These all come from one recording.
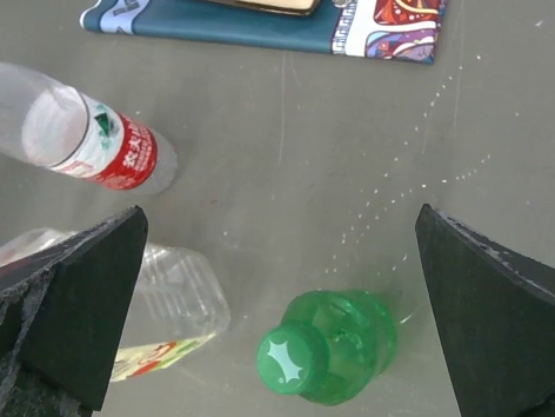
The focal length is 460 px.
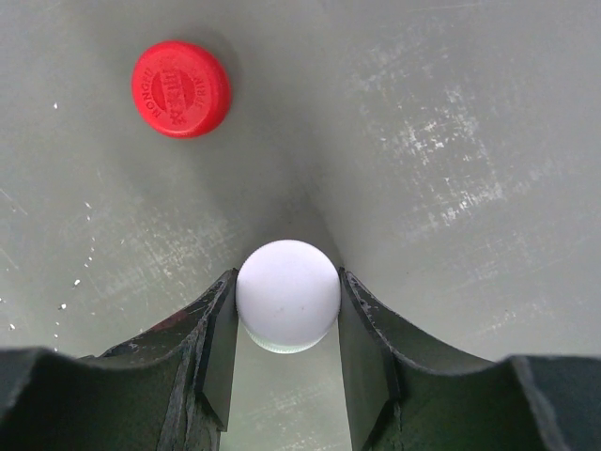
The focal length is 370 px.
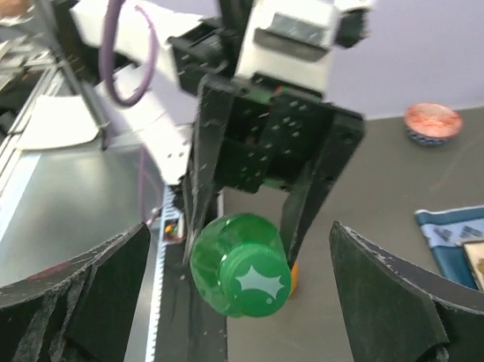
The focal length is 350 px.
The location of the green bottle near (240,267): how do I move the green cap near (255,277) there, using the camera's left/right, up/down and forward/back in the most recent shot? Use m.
Left: 0.006 m, up: 0.004 m and forward: 0.000 m.

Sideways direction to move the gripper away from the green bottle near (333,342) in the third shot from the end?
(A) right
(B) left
B

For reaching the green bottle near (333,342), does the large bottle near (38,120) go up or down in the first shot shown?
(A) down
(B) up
A

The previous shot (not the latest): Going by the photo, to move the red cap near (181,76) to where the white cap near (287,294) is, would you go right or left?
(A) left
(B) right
B

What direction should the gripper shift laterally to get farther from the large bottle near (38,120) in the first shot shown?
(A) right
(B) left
A

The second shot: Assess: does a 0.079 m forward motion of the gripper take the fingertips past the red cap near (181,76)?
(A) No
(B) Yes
B

